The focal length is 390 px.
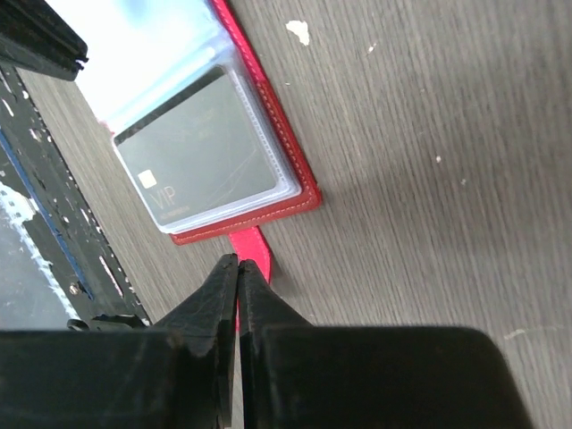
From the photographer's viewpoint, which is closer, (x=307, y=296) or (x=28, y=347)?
(x=28, y=347)

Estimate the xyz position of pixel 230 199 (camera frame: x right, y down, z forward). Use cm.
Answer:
(-2.7, -0.7, 18.1)

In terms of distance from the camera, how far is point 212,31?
0.481ft

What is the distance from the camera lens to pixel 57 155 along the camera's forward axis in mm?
250

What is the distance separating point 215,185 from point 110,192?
0.102 metres

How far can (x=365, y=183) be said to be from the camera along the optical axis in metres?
0.159

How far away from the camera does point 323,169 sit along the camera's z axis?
0.539 feet

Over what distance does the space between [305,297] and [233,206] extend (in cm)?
6.2

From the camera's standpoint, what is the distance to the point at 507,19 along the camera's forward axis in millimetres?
117

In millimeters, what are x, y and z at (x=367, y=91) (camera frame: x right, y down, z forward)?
(29, -44, 142)

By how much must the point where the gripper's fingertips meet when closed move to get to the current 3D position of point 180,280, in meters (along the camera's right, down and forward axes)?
(-0.051, 0.024, 0.101)

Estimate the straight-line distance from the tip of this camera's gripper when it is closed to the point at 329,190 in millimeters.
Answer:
51

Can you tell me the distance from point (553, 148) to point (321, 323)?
0.420 ft

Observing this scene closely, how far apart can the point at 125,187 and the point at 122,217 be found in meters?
0.026

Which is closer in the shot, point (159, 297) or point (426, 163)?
point (426, 163)

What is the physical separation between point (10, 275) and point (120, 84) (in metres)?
0.331

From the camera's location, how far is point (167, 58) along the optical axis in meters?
0.161

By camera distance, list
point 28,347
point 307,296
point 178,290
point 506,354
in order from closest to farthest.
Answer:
point 28,347, point 506,354, point 307,296, point 178,290

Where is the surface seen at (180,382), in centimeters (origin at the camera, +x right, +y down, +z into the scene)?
(-1.1, 1.8, 4.0)

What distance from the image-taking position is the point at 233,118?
15.8 centimetres

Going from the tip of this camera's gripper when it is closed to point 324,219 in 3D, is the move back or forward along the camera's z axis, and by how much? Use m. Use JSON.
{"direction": "forward", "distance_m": 0.028}

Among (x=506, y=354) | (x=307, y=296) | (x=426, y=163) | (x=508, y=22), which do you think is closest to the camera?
(x=508, y=22)

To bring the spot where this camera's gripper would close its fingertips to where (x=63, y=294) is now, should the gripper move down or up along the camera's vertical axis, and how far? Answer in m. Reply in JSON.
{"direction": "down", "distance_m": 0.055}

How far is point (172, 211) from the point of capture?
201 mm

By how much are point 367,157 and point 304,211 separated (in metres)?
0.038

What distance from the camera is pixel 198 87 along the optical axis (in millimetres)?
159
